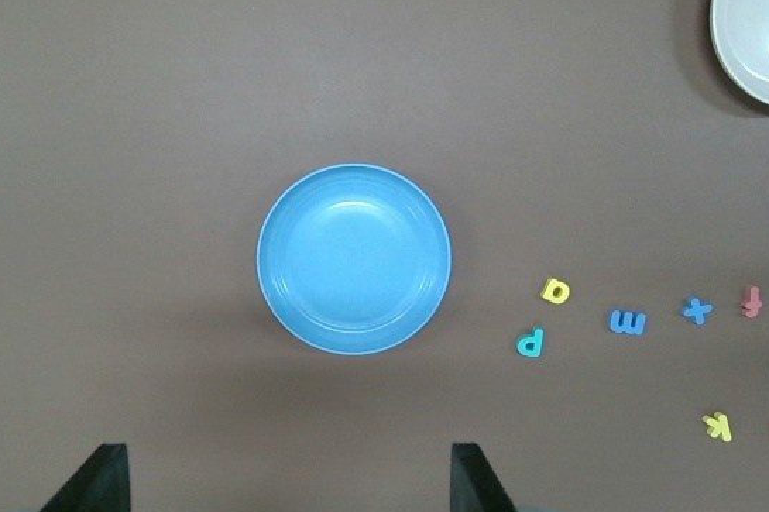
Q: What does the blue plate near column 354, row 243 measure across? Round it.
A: 19 cm or so.
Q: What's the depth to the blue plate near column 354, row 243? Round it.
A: It's about 57 cm away.
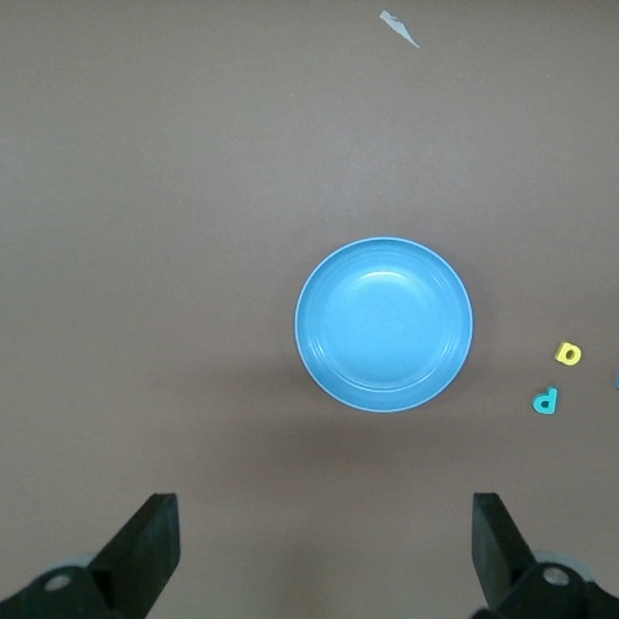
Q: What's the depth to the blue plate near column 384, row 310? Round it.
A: It's about 57 cm away.
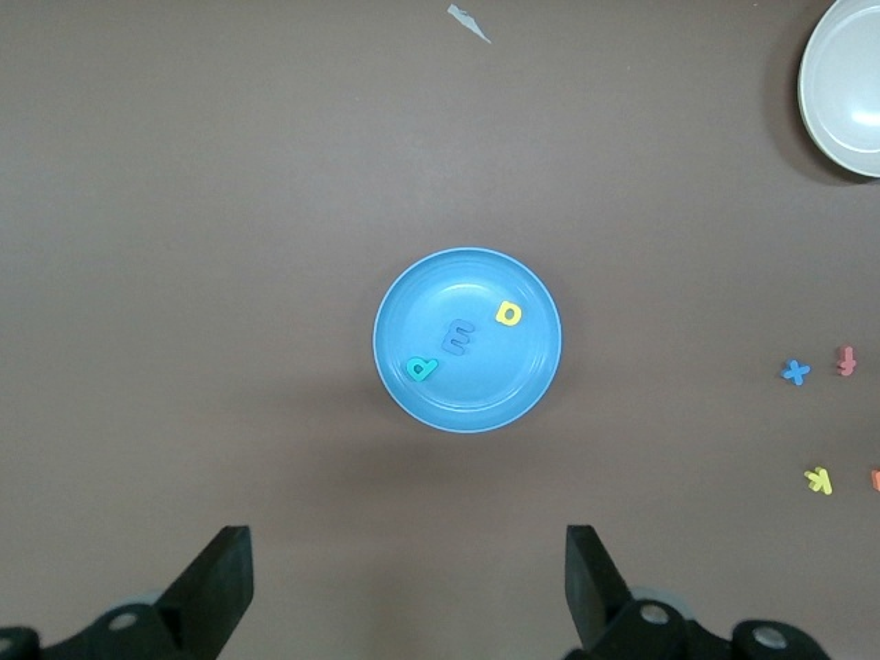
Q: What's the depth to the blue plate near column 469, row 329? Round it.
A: It's about 57 cm away.
